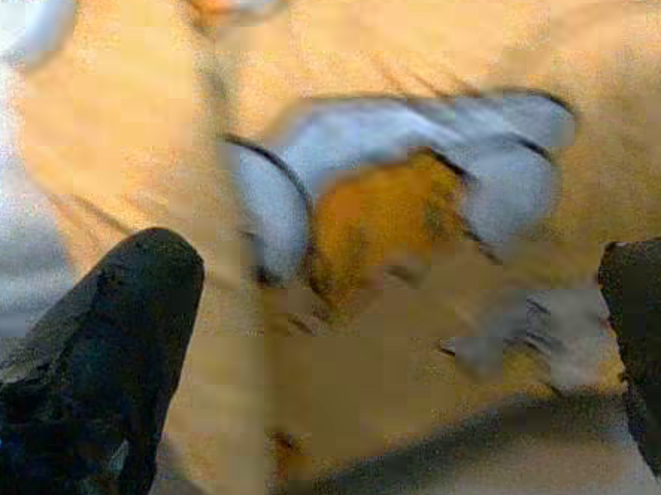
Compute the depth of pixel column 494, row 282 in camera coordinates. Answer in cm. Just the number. 57
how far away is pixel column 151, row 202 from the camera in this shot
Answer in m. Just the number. 0.39
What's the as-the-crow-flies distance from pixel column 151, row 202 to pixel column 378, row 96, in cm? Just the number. 19
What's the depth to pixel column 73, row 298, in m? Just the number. 0.08
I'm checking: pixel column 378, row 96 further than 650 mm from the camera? No
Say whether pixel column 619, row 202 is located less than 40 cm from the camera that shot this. No
